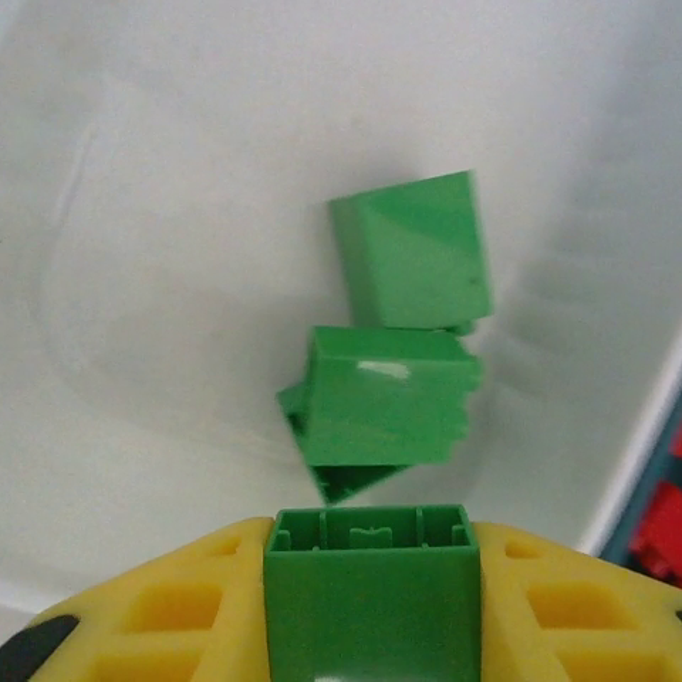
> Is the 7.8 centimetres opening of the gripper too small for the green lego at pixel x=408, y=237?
no
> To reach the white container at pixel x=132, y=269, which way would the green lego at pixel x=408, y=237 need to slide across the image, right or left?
left
